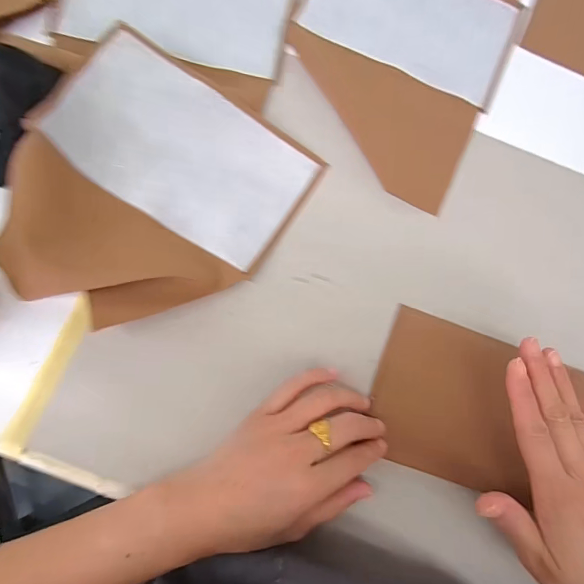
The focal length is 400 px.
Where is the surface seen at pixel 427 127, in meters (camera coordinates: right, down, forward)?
(0.117, -0.139, 0.332)

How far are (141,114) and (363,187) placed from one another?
0.584ft

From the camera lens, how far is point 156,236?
31.4 centimetres

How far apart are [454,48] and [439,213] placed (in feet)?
0.50

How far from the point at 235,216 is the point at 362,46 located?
0.19m

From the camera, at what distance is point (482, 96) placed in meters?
0.34

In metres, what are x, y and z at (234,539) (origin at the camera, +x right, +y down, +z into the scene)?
(-0.033, 0.149, 0.235)

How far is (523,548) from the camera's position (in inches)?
8.71

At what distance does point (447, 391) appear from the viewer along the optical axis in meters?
0.29

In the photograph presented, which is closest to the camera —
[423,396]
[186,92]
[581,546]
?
[581,546]

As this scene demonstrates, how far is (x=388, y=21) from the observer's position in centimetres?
35.0

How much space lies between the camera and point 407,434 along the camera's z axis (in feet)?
0.93

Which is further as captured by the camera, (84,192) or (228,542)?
(84,192)

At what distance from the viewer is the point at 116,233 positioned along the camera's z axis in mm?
308

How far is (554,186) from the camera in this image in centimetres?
33.3

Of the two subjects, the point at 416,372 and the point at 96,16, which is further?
the point at 96,16

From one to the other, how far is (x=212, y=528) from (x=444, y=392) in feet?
0.59

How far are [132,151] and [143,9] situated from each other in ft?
0.44

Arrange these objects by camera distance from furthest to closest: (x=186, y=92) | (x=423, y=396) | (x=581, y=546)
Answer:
(x=186, y=92), (x=423, y=396), (x=581, y=546)

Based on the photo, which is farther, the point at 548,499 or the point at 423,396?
the point at 423,396

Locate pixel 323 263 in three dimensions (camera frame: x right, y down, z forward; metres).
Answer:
(0.027, -0.022, 0.320)

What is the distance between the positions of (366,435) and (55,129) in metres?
0.30

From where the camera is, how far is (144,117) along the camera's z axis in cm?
31.6
